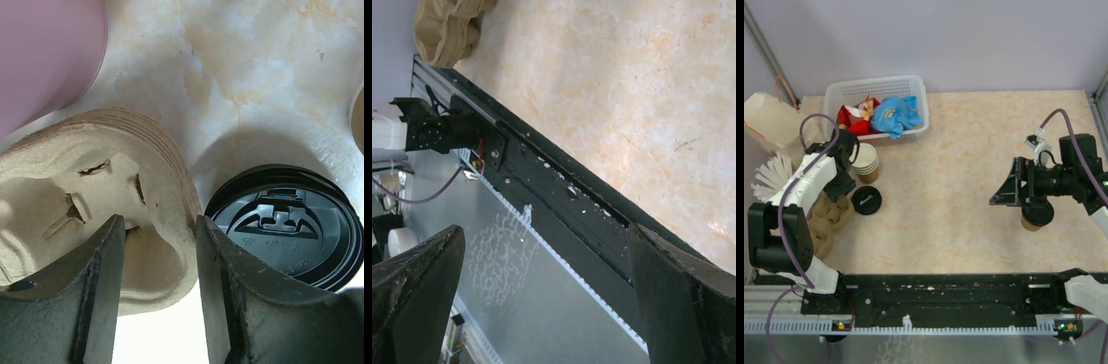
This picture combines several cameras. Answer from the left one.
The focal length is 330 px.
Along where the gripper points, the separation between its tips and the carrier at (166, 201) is 0.5 centimeters.
